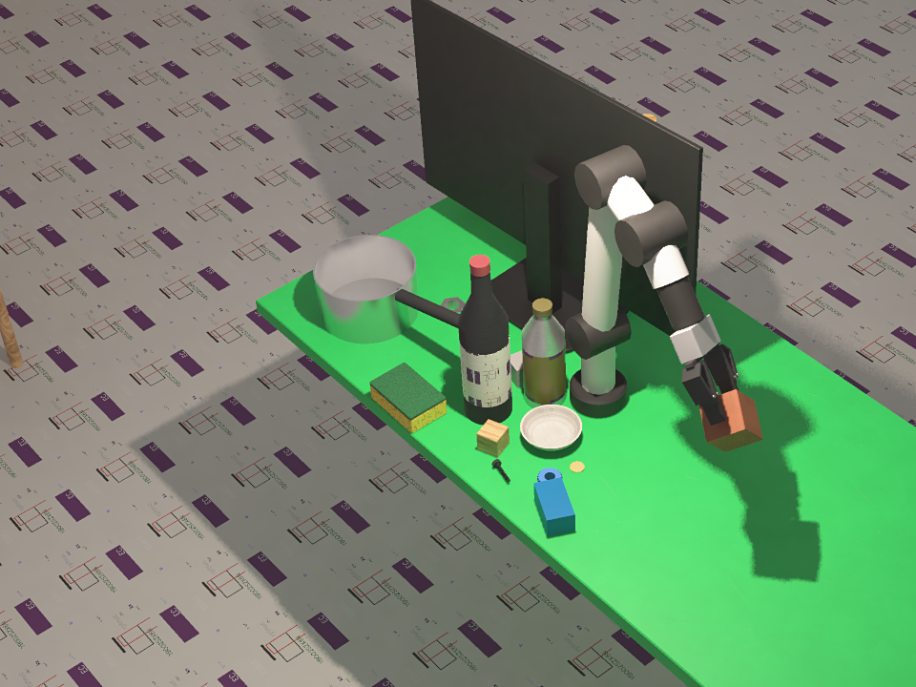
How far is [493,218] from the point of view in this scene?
291.2cm

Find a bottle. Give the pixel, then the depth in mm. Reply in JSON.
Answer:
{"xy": [485, 349], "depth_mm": 2599}

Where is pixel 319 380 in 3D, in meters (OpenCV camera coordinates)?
(-0.303, 0.080, 3.801)

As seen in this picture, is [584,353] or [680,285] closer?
[680,285]

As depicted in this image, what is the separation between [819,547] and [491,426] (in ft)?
1.706

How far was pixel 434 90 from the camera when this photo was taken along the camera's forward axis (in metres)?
2.852

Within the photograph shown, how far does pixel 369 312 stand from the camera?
2.814m

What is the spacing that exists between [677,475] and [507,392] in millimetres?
291

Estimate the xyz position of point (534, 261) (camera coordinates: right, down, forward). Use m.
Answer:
(0.125, -0.133, 2.832)

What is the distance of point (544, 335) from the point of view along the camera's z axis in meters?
2.629

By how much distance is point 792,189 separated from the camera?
13.794 feet

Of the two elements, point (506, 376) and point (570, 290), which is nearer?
point (506, 376)

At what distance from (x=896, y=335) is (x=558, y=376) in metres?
1.381

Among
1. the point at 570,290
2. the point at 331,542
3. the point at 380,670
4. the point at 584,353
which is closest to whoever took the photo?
the point at 584,353

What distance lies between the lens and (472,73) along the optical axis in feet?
9.007

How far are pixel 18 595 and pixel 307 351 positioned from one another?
930 millimetres

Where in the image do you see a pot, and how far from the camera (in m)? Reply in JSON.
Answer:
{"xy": [370, 280], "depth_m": 2.975}

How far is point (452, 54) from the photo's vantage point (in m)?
2.761

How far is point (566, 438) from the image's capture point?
8.767ft
